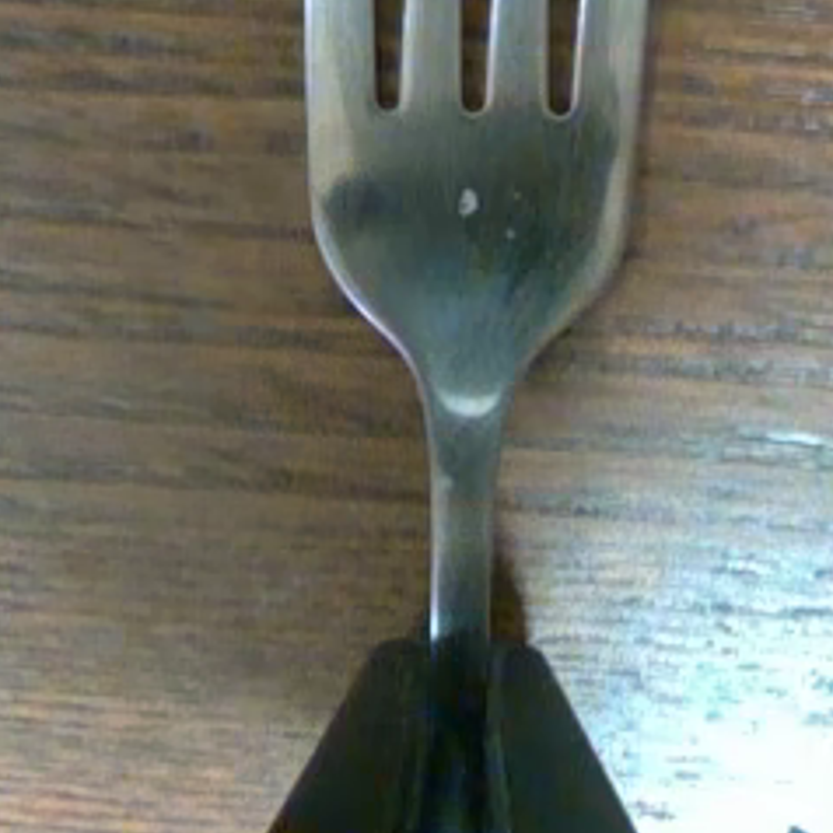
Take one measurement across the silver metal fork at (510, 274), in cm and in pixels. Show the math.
Physical size ≈ 2.1 cm
Edges: (334, 274), (610, 274)
Size in the image = 610 − 334 = 276 px
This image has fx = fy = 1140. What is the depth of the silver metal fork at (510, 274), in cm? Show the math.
Depth = focal length × physical size / size in the image = 1140 × 2.1 / 276 = 8.7 cm
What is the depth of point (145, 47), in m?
0.085
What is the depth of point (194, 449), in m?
0.093
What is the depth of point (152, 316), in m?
0.090
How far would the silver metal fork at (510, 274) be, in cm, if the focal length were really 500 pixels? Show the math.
Depth = focal length × physical size / size in the image = 500 × 2.1 / 276 = 3.8 cm
